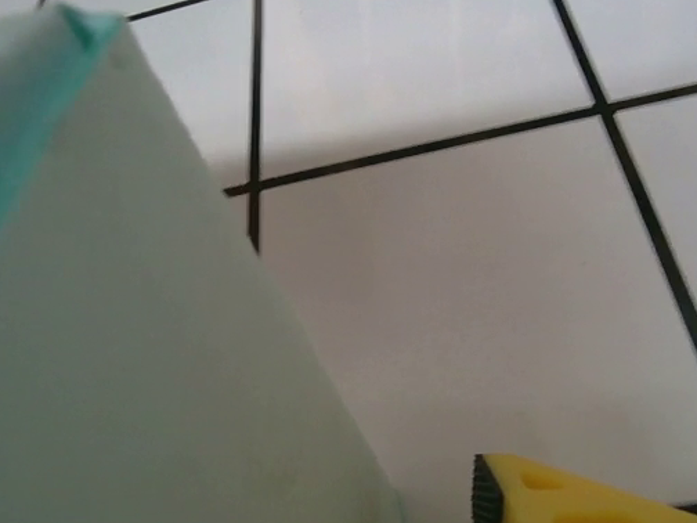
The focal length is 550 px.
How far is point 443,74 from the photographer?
16.6cm

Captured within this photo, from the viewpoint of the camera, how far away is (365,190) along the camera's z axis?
0.496 feet

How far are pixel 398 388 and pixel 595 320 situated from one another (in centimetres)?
4.6

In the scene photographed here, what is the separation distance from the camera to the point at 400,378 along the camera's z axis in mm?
122

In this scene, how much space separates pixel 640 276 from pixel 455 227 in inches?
1.76

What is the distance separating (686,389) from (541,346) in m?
0.030

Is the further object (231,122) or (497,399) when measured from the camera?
(231,122)

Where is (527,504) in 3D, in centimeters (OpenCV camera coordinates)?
(2.4, 3.2, 6.9)

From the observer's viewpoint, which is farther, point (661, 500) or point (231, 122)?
point (231, 122)

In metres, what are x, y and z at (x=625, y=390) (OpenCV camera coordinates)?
(0.057, 0.027, 0.107)

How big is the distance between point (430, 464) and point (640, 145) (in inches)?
3.74

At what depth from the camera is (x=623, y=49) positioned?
15.3 centimetres

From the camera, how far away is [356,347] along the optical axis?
0.129 metres

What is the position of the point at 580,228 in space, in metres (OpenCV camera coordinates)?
(0.056, -0.008, 0.128)

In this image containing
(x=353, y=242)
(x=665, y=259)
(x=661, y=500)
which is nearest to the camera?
(x=661, y=500)

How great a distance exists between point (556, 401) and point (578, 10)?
0.401 feet

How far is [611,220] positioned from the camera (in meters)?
0.127

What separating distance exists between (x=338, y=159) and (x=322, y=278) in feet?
0.127

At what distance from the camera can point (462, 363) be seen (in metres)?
0.120

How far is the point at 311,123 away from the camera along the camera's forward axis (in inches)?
6.68

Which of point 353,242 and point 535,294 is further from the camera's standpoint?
point 353,242

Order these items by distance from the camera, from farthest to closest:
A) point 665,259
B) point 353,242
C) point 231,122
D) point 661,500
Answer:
point 231,122, point 353,242, point 665,259, point 661,500

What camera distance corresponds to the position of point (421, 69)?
0.169 metres
